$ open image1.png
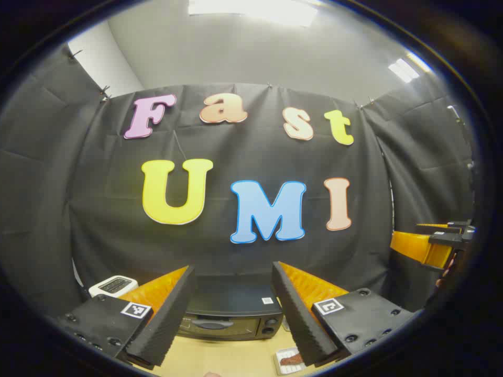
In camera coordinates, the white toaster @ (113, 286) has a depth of 0.371 meters.
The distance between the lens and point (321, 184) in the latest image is 0.842 meters.
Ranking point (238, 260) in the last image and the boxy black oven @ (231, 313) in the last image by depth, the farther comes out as point (238, 260) in the last image.
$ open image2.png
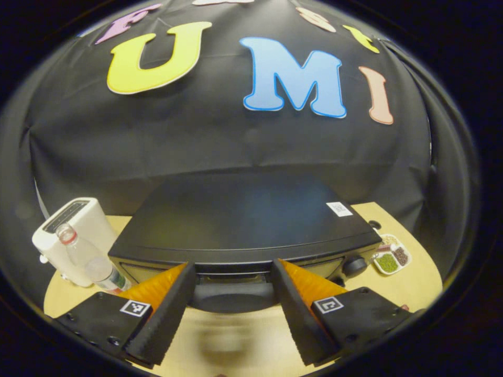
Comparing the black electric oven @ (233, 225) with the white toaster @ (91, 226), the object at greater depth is the white toaster.
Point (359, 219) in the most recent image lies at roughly 0.200 meters from the camera.
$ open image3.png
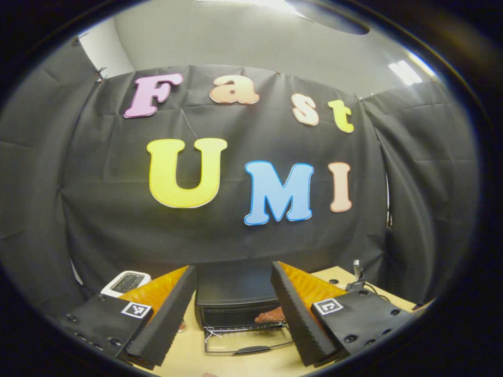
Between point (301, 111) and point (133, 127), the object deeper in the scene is point (301, 111).
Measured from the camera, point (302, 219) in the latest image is 0.817 meters away.
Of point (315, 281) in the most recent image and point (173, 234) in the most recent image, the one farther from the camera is point (173, 234) in the most recent image.
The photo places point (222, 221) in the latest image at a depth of 0.708 meters.
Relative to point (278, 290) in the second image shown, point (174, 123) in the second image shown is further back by 0.274 meters.
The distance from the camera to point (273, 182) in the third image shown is 0.780 meters.
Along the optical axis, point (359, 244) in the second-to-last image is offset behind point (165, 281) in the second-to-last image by 0.063 meters.
